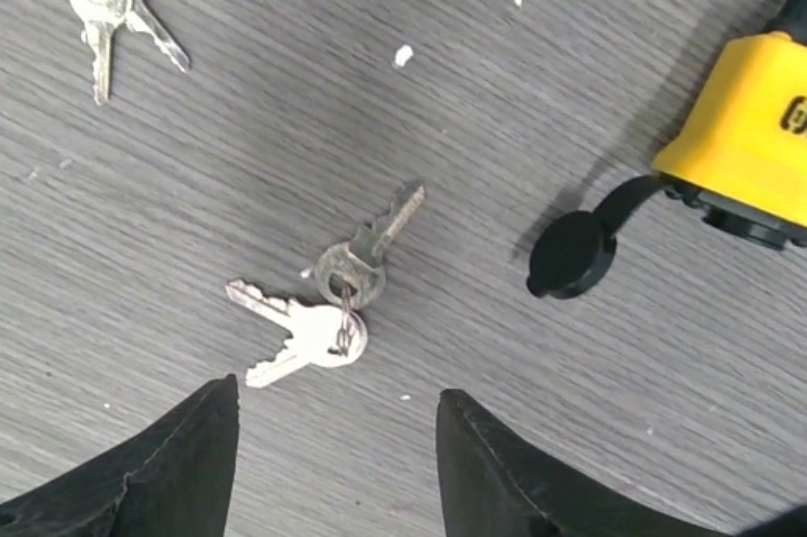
**To slide the padlock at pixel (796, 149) away from the small silver key at pixel (347, 270), which way should I push it, left or right, from the camera's view? Answer in JSON.**
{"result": "right"}

**If you listed the objects in the order a Hebrew reader scans a line, which comes first, the padlock or the small silver key at pixel (347, 270)? Answer in JSON.**
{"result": "the padlock"}

